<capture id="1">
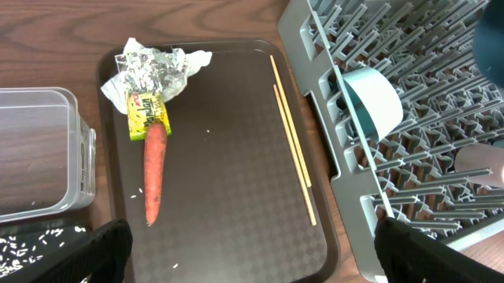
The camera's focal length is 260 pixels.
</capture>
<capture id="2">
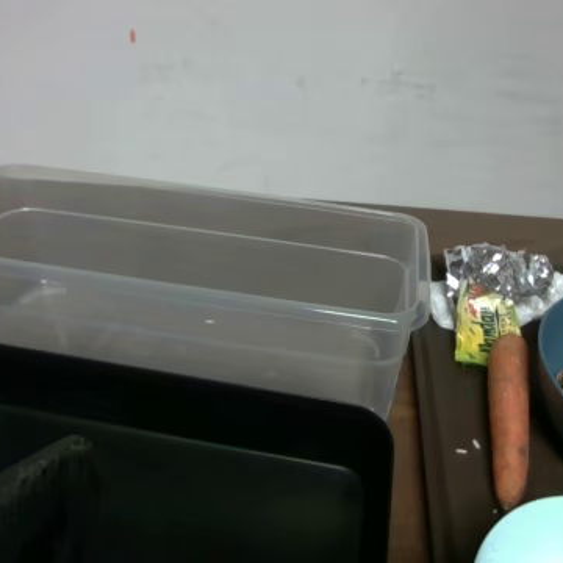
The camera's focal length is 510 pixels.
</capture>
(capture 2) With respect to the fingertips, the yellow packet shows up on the right side of the frame.
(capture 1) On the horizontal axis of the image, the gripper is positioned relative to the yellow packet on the right.
